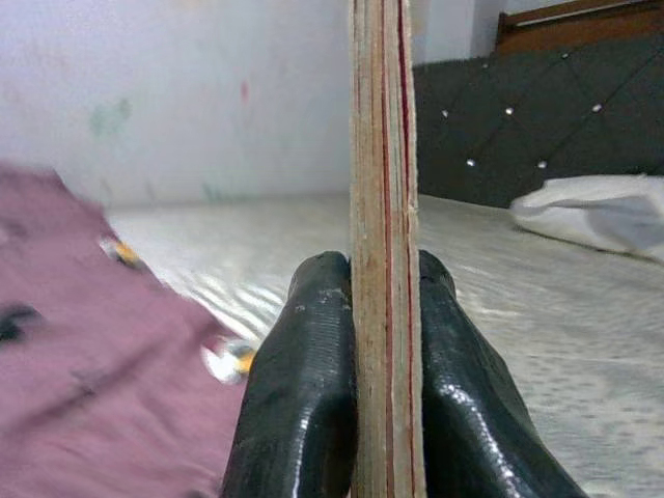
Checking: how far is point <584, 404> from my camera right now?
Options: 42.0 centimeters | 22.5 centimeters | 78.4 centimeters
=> 42.0 centimeters
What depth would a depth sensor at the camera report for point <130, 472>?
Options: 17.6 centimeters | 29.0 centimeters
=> 29.0 centimeters
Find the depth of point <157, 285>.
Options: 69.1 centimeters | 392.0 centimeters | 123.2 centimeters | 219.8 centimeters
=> 69.1 centimeters
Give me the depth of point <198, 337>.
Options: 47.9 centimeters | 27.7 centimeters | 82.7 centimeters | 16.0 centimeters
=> 47.9 centimeters
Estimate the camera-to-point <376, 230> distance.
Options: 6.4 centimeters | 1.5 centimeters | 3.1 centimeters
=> 6.4 centimeters
